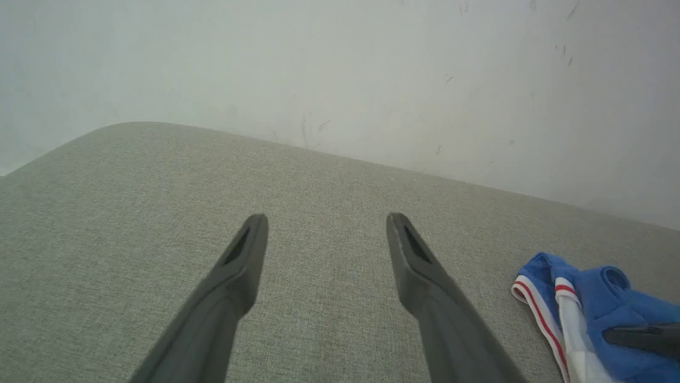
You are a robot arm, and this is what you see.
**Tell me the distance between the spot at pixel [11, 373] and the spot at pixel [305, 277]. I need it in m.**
Approximately 0.185 m.

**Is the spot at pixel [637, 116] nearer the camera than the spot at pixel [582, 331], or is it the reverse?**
The spot at pixel [582, 331].

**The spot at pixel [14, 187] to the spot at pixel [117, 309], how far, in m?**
Approximately 0.228 m.

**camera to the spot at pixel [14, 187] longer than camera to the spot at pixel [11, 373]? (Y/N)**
Y.

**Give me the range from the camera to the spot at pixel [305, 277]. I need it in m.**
Approximately 0.238 m.

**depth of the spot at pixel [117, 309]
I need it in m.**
Approximately 0.197 m.

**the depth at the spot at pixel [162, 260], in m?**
Approximately 0.233 m.

